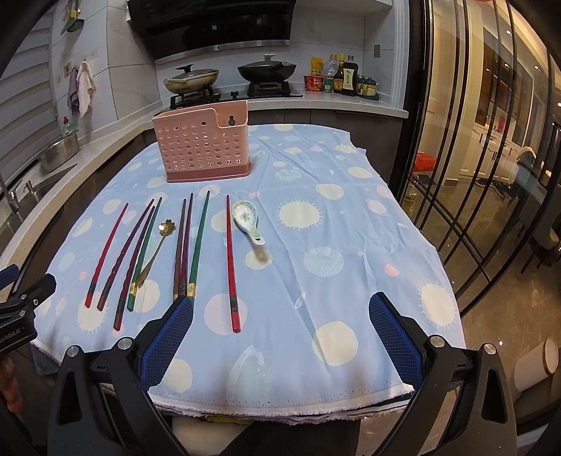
How far into the scene is the surface at column 345, row 278, counting from the camera?

24.0 cm.

Tell me: the surface at column 390, row 378 or the surface at column 402, row 267, which is nearer the camera?

The surface at column 390, row 378.

How far does the surface at column 242, row 185 lie from the point of view of this shot?

39.2 cm.

What depth does the camera see the surface at column 275, row 276 at?

24.6 cm.

I'd like to know which is nearer the camera: the surface at column 299, row 216 or the surface at column 332, row 270.

The surface at column 332, row 270.

Tell me how far it is between the surface at column 299, row 216 and the surface at column 275, row 276.

11.3 cm.

What's the 3D distance the surface at column 242, row 185 to the surface at column 390, row 378?

36.9 cm.

